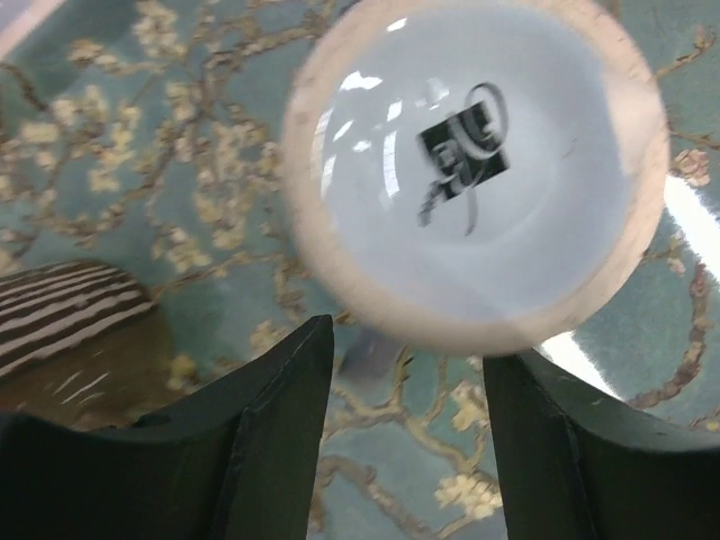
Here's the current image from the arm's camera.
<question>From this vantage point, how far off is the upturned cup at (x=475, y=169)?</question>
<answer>roughly 8.7 cm</answer>
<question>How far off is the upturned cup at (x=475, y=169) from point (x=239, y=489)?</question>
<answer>roughly 6.4 cm</answer>
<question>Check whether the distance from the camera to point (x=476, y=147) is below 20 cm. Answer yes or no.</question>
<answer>yes</answer>
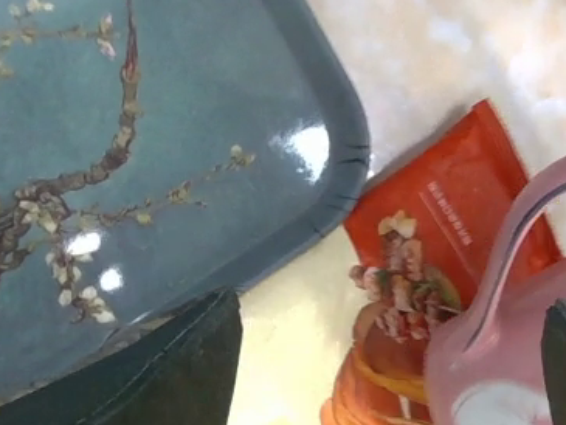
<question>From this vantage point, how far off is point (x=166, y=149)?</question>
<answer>roughly 27.3 cm</answer>
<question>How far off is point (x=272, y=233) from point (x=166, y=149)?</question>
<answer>roughly 5.4 cm</answer>
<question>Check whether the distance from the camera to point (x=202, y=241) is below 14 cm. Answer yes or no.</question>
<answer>no</answer>
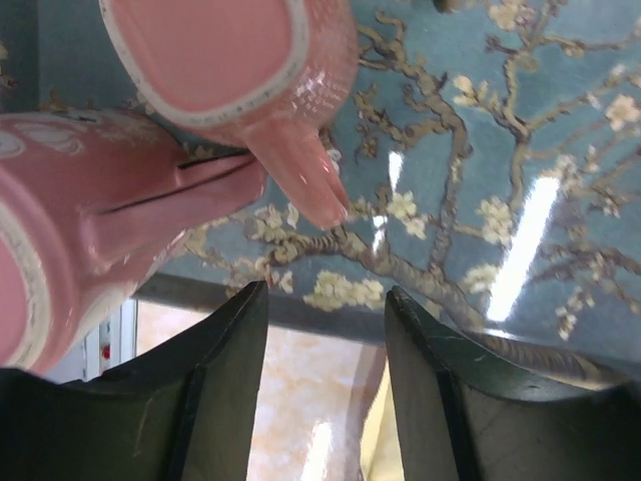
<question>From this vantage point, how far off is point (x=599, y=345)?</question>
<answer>roughly 24.9 cm</answer>
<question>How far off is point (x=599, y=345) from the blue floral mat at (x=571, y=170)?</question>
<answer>roughly 10.8 cm</answer>
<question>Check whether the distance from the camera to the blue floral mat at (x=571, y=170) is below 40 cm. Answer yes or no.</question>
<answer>yes</answer>
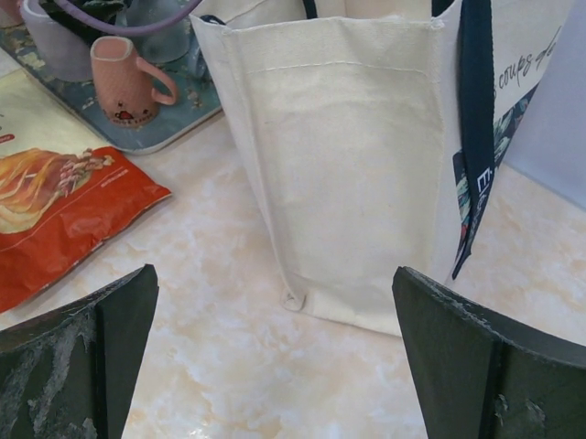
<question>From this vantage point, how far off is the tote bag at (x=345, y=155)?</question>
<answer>roughly 27.6 cm</answer>
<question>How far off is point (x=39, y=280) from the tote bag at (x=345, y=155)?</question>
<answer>roughly 30.5 cm</answer>
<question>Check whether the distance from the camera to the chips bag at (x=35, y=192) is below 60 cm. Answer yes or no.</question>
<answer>yes</answer>
